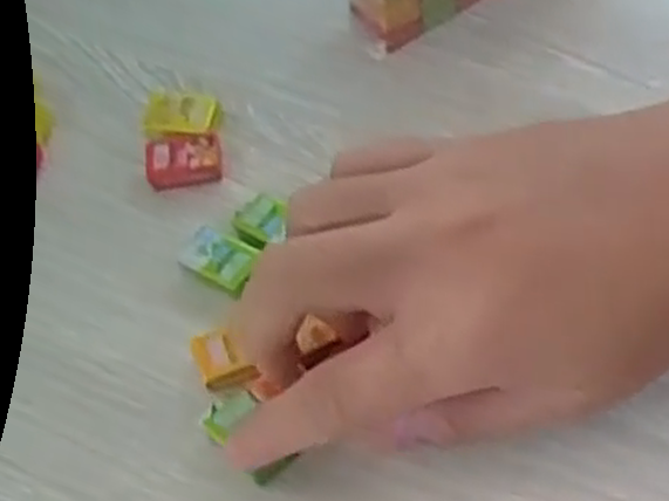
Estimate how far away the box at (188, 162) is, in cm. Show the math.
Endpoints: (144, 162), (222, 162)
Physical size ~ 2.7 cm
Size in pixels = 222 - 144 = 78 px
Focal length ~ 930 px
Depth = focal length * physical size / size in pixels = 930 * 2.7 / 78 = 32.2 cm
